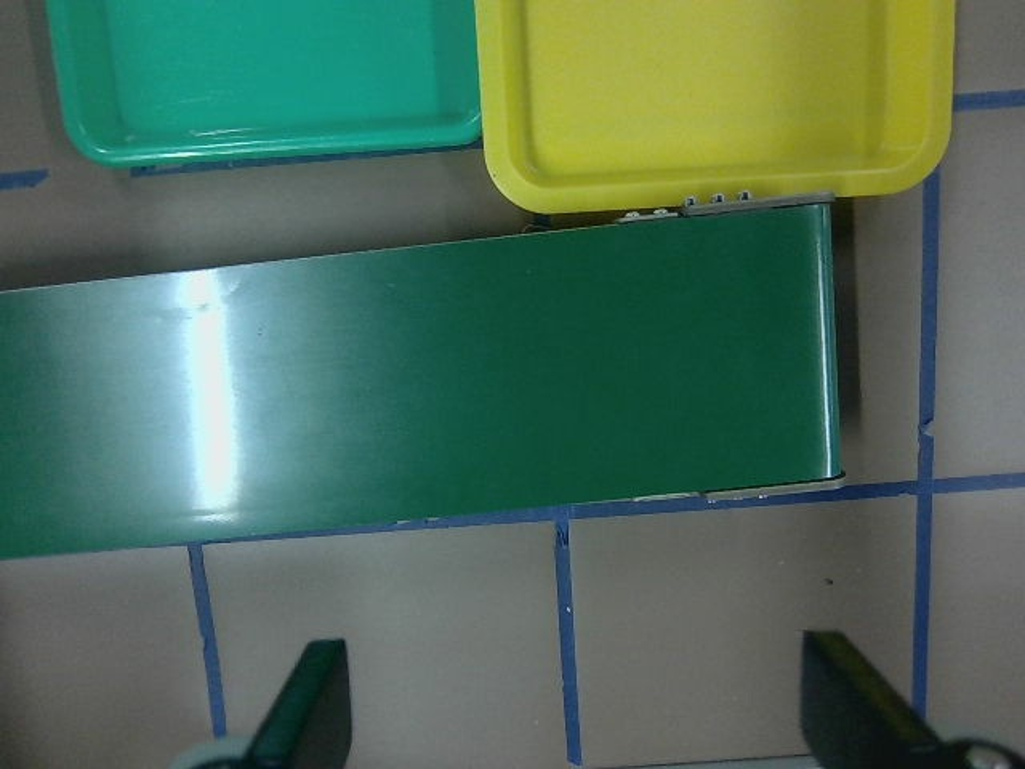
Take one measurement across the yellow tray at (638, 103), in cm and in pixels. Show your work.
Actual size ≈ 26.5 cm
Edge pixels: (482, 106), (950, 106)
Size in pixels = 950 − 482 = 468 px
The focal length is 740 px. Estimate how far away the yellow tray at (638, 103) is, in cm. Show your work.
Distance = focal length × actual size ÷ size in pixels = 740 × 26.5 ÷ 468 = 41.9 cm
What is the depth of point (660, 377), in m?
0.406
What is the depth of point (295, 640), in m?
0.513
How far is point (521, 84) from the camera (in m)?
0.440
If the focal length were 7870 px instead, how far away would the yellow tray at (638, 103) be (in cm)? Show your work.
Distance = focal length × actual size ÷ size in pixels = 7870 × 26.5 ÷ 468 = 445.6 cm
